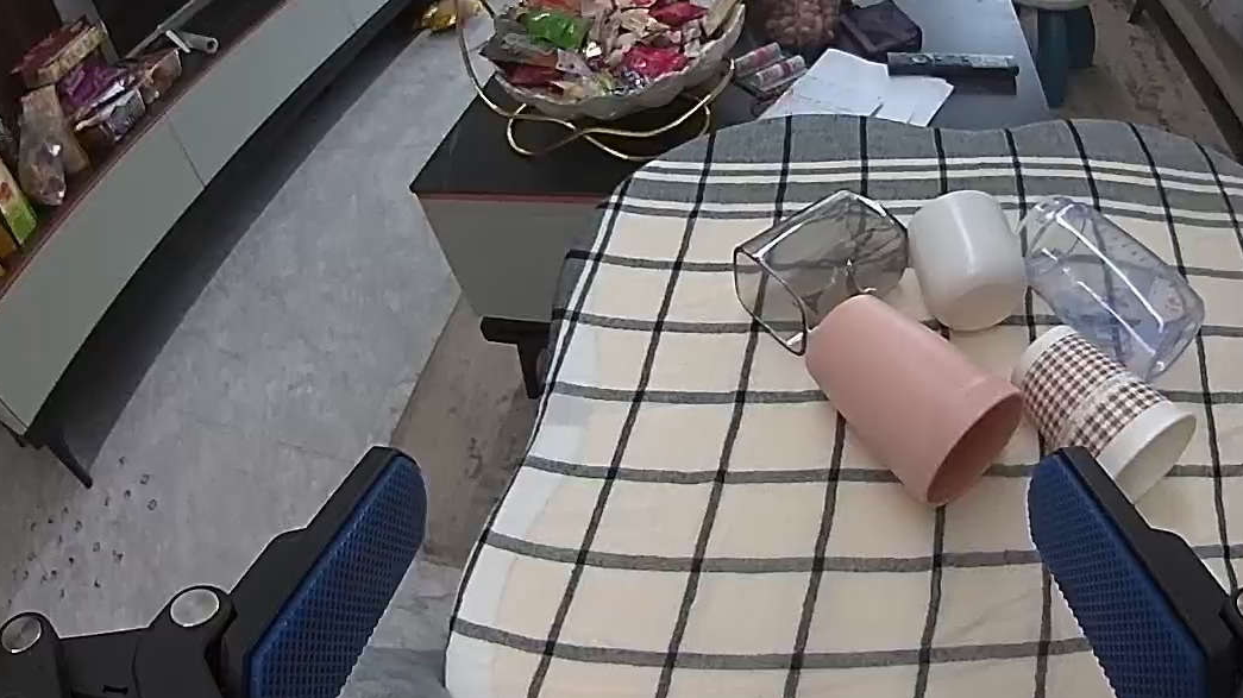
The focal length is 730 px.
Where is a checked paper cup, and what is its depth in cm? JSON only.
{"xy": [1097, 402], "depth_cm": 32.9}
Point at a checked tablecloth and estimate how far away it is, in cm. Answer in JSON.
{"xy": [795, 629], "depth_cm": 32.1}
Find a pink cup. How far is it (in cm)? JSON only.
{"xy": [909, 395], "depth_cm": 34.4}
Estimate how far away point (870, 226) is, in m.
0.441
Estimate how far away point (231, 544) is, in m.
0.875
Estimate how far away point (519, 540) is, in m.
0.367
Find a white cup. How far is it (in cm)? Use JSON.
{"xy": [962, 261], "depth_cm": 41.4}
